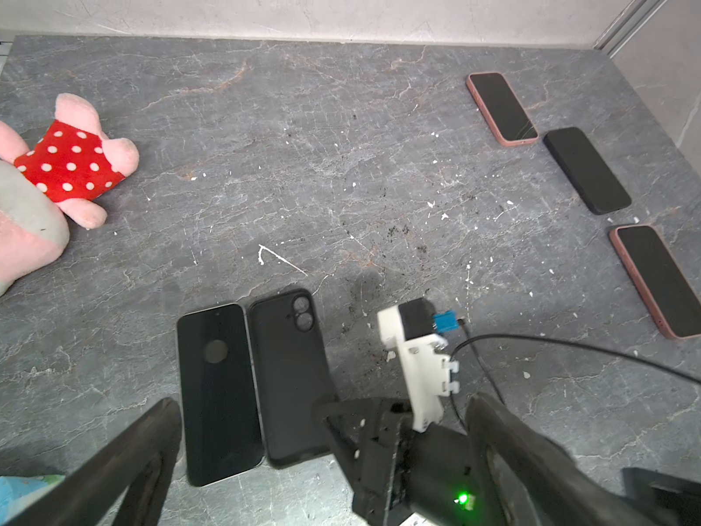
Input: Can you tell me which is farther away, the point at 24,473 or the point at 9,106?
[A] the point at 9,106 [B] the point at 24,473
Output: A
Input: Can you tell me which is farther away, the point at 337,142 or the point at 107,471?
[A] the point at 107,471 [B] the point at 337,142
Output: B
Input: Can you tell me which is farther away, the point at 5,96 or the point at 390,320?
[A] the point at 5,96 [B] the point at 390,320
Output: A
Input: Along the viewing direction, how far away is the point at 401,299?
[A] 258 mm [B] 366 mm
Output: B
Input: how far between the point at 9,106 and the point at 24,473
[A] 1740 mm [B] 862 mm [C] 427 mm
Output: C
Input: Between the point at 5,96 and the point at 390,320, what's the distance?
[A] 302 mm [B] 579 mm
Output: B
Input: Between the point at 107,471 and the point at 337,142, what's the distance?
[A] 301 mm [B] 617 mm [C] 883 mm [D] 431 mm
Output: D
